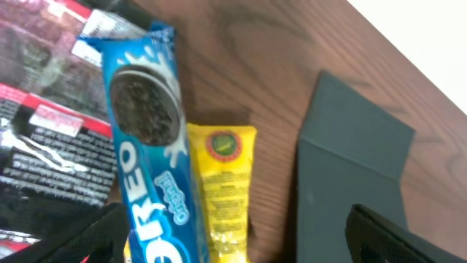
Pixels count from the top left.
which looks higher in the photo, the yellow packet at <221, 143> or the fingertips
The yellow packet at <221, 143>
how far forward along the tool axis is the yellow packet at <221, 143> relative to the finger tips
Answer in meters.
0.09 meters
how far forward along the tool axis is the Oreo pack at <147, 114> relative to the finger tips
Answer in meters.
0.05 meters
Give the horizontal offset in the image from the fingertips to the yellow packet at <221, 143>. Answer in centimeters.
1 centimeter to the left
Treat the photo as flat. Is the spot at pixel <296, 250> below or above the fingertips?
Below
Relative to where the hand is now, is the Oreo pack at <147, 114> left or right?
Left
